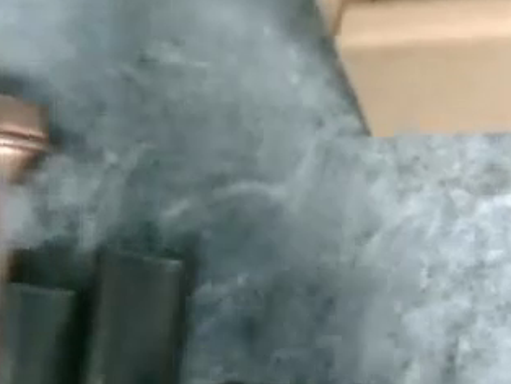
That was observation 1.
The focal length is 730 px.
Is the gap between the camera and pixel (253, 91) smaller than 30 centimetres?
Yes

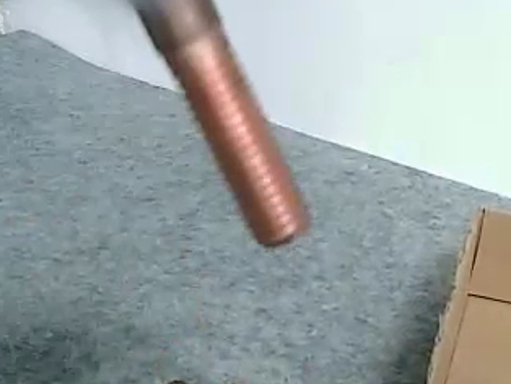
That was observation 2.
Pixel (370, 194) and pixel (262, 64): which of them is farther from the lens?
The more distant is pixel (262, 64).

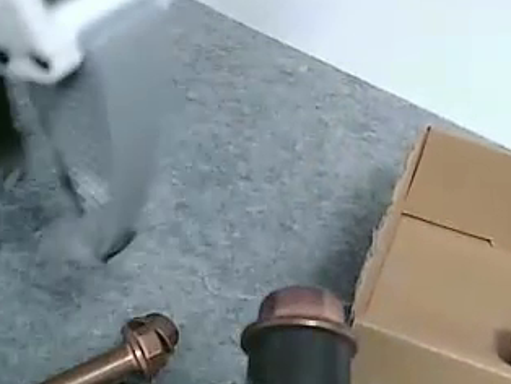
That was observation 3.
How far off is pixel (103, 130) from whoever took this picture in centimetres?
Close to 16.1 centimetres.

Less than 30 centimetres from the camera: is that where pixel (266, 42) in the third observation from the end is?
Yes

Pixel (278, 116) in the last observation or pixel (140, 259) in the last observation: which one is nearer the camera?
Pixel (140, 259) in the last observation is closer.

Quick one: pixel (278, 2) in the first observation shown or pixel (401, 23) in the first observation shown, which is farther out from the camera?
Pixel (278, 2) in the first observation shown lies farther out.

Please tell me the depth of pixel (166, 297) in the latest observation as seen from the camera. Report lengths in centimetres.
Close to 29.6 centimetres.

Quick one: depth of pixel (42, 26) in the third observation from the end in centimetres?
About 15.8 centimetres from the camera.

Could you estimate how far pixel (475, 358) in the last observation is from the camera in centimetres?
Around 22.1 centimetres.

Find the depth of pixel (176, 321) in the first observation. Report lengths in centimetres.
13.0 centimetres, roughly.

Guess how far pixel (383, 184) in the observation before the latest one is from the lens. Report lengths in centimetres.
49.1 centimetres or so.

